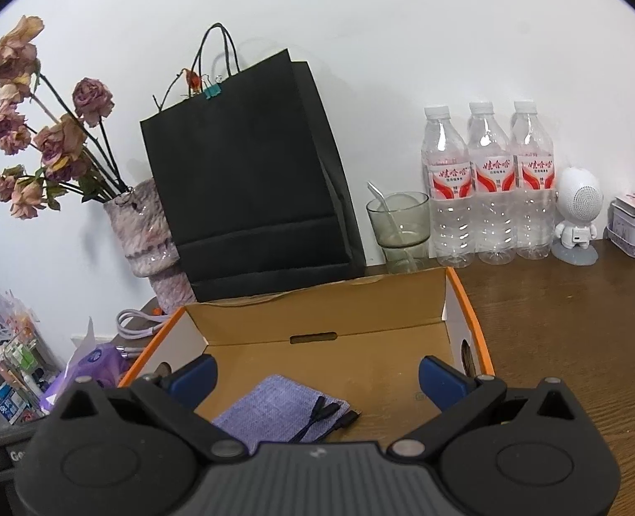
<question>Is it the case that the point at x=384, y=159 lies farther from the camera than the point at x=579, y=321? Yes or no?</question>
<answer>yes</answer>
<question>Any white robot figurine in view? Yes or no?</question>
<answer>yes</answer>
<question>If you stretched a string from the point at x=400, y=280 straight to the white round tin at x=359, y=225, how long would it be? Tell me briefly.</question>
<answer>I can't answer that: there isn't a white round tin in the photo.</answer>
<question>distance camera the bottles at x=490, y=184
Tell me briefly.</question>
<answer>34.2 cm, roughly.</answer>
